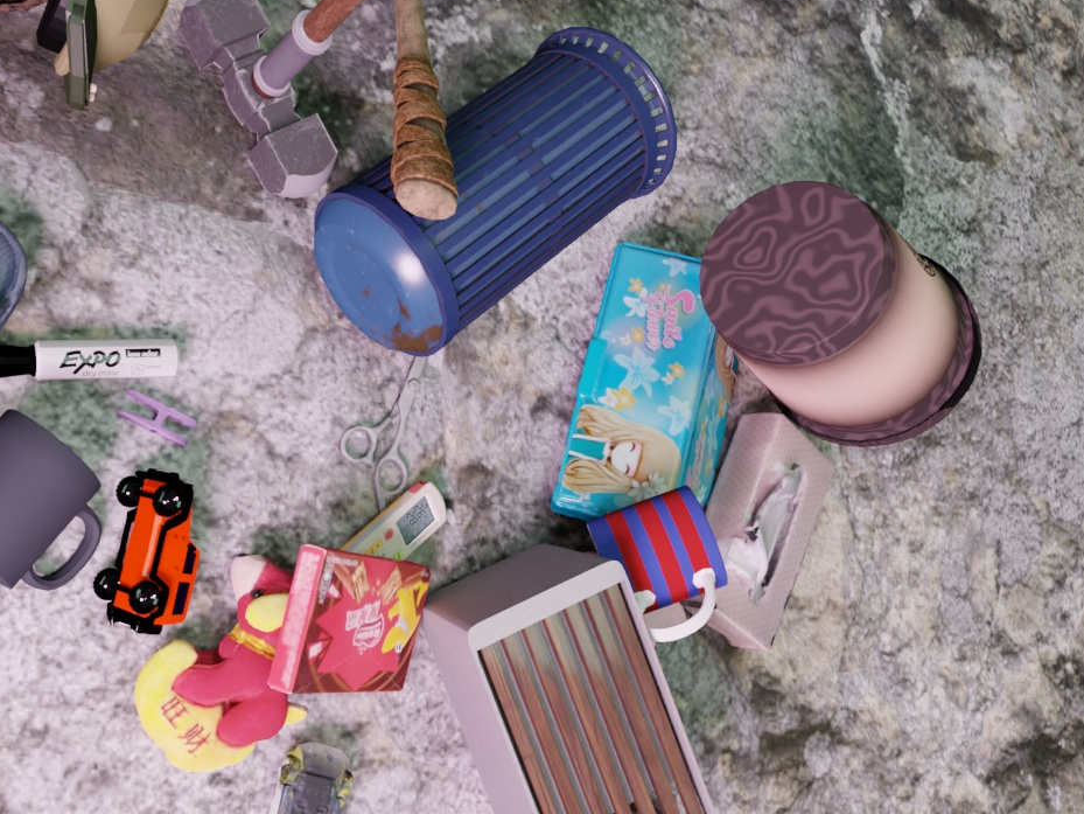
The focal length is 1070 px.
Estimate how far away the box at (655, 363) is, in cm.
85.7
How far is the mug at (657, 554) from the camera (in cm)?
74.2
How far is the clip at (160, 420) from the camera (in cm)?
69.7
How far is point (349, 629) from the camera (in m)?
0.688
